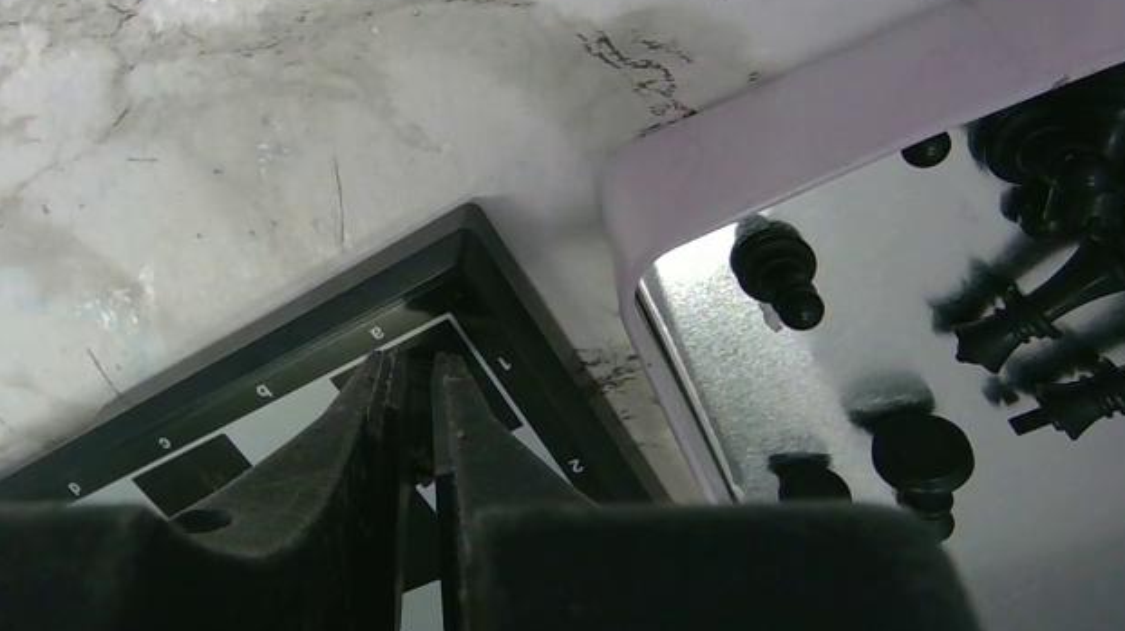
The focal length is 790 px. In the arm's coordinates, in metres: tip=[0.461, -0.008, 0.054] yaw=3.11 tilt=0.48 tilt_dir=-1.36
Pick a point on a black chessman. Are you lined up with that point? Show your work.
Black chessman: at (1111, 393)
Where the gripper would land: (433, 322)
Offset right in the picture ≈ 0.139 m
Offset up in the picture ≈ -0.011 m
Picture right, in the arm's axes = (cos(yaw), sin(yaw)) = (cos(3.11), sin(3.11)) = (-1.000, 0.032)
Picture up, in the arm's axes = (-sin(yaw), cos(yaw)) = (-0.032, -1.000)
Move = offset right * picture right + offset up * picture up = 0.139 * (-1.000, 0.032) + (-0.011) * (-0.032, -1.000) = (-0.139, 0.015) m
New position = tip + move = (0.461, -0.008) + (-0.139, 0.015) = (0.322, 0.007) m
Distance to move = sqrt((-0.139)^2 + 0.015^2) = 0.140 m
Lined up (within 0.02 m)? 0.140 >= 0.02, so no
